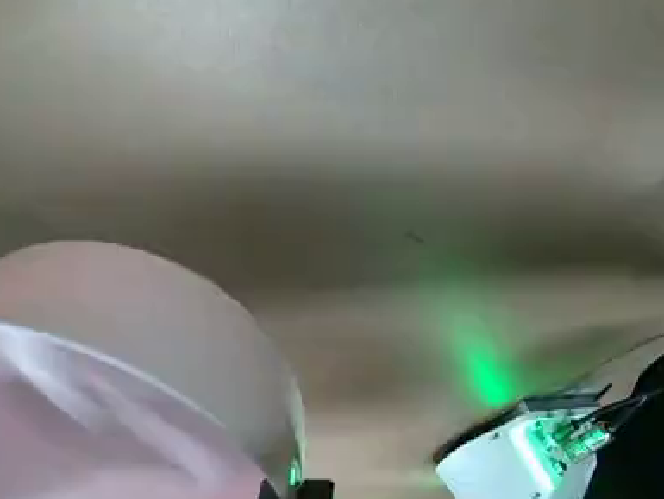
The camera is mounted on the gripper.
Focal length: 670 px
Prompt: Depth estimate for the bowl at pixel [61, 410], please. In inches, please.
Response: 8.0 inches

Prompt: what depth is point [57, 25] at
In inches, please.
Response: 9.3 inches

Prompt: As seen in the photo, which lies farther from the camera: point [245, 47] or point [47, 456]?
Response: point [245, 47]

